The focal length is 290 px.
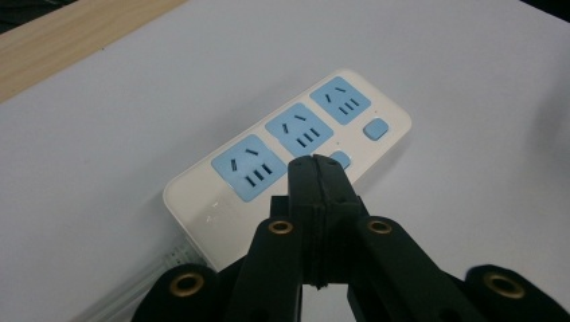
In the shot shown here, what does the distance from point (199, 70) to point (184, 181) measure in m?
0.12

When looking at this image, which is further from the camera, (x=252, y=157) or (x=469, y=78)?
(x=469, y=78)

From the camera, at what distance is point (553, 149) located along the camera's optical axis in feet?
0.82

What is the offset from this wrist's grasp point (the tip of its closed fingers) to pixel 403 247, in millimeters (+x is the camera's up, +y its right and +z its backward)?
(-12, 17, 48)

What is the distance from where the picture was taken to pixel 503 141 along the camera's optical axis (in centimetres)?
24.7

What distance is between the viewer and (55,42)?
26.4 centimetres

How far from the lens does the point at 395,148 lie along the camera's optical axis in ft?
0.75

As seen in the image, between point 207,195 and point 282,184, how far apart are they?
0.04 metres

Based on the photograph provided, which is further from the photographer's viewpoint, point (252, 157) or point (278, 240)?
point (252, 157)

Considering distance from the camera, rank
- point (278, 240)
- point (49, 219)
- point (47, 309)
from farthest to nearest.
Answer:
point (49, 219)
point (47, 309)
point (278, 240)

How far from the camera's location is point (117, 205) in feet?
0.59

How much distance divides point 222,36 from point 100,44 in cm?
11.6

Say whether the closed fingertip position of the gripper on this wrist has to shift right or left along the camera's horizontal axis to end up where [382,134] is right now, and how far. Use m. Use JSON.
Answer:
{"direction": "right", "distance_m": 0.056}

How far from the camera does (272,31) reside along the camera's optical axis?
274 millimetres

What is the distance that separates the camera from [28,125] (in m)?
0.20

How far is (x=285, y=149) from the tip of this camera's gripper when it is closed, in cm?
7.0

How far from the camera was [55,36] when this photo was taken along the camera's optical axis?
267mm

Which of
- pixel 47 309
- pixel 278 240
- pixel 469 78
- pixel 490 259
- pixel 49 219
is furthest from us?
pixel 469 78

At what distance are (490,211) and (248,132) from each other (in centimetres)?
18.5

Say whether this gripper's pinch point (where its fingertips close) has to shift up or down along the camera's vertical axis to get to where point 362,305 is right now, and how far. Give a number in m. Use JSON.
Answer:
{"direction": "down", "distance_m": 0.027}

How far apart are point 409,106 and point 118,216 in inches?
9.31

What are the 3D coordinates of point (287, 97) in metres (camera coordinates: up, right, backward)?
(0.053, 0.001, -0.239)

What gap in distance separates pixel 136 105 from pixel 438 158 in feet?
0.78

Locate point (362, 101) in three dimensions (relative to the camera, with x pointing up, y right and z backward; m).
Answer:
(0.043, 0.055, -0.209)

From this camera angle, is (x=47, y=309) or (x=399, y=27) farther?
(x=399, y=27)

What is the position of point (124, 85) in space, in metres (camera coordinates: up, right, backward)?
(0.059, -0.125, -0.225)

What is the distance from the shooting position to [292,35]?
0.903 ft
